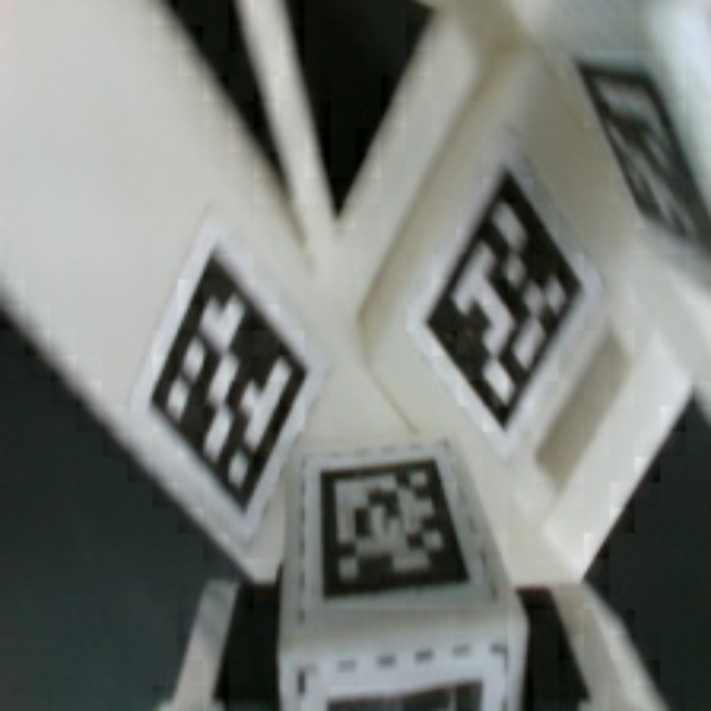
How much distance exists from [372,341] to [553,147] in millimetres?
35

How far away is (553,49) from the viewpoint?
0.252 ft

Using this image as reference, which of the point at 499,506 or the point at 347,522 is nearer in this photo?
the point at 347,522

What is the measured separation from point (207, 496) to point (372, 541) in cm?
3.6

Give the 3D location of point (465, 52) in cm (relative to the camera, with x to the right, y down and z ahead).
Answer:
(1.8, -2.9, 8.6)

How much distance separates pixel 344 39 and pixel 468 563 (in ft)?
0.40

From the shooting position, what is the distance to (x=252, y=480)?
9.0cm

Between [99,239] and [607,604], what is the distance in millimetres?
215

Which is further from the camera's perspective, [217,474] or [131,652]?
[131,652]

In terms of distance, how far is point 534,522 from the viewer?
18.1cm

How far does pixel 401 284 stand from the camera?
8.8 cm

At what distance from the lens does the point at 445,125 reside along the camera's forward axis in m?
0.09

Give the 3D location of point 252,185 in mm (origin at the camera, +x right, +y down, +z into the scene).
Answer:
(-20, -17, 91)

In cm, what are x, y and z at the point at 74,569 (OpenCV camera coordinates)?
(-11.7, 5.0, 20.5)

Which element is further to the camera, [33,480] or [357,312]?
[33,480]

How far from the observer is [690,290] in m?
0.09

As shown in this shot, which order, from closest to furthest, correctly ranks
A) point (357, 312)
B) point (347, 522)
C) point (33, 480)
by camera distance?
point (347, 522)
point (357, 312)
point (33, 480)

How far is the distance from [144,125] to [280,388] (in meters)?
0.03

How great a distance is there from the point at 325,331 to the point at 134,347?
3.2cm

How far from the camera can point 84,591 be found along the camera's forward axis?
20.8cm

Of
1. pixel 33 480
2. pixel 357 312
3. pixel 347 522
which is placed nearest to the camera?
pixel 347 522

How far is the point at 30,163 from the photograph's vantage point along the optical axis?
7.7 cm

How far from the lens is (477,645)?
0.06 meters
